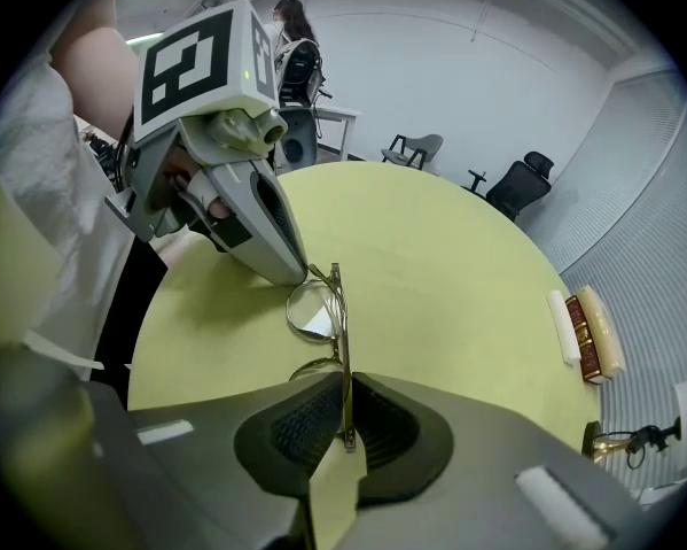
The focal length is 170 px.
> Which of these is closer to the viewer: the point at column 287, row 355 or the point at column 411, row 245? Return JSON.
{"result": "point at column 287, row 355"}
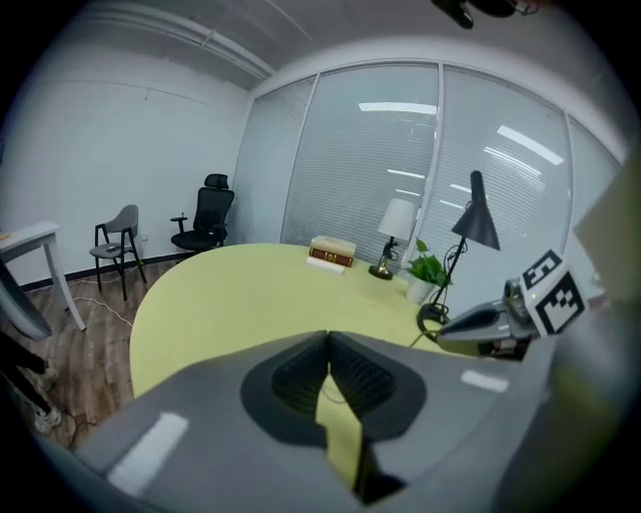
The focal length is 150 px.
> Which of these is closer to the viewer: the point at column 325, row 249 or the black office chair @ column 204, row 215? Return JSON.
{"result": "point at column 325, row 249"}
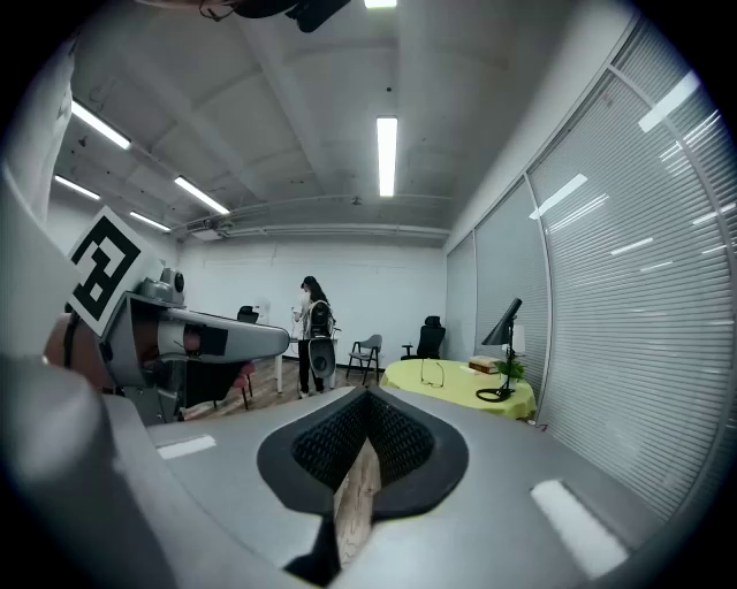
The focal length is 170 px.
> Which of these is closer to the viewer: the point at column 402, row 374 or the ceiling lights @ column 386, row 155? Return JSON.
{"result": "point at column 402, row 374"}
